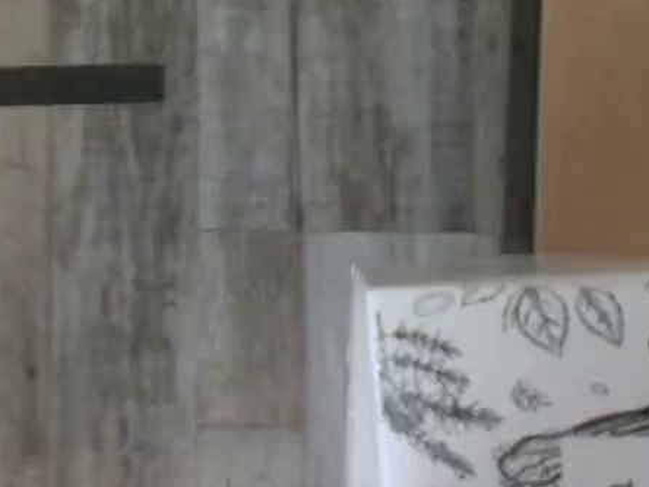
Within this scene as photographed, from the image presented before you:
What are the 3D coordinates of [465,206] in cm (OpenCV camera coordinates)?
(6.9, -1.8, 42.8)

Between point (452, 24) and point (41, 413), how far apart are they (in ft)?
0.903

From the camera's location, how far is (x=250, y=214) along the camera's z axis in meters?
0.432

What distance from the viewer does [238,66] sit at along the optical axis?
434 millimetres

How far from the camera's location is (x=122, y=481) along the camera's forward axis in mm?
431

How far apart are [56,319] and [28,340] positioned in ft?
0.055

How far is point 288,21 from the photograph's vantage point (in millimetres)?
434

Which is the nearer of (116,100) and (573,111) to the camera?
(573,111)

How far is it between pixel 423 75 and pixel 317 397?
6.48 inches

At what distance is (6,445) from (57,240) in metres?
0.103

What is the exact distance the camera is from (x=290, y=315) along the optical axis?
0.430 m

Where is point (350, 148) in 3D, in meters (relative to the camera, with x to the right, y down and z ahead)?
(0.013, -0.046, 0.431)

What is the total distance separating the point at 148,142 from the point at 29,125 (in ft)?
0.191

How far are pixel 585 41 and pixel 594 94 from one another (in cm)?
2.1

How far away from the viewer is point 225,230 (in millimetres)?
432

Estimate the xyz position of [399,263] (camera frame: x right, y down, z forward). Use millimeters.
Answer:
(37, 10, 429)

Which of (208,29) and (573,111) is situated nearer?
(573,111)

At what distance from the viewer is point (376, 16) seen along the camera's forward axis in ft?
1.419

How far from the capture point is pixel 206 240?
1.419ft

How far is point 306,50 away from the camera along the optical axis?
0.433 meters

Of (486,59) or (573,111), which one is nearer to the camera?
(573,111)
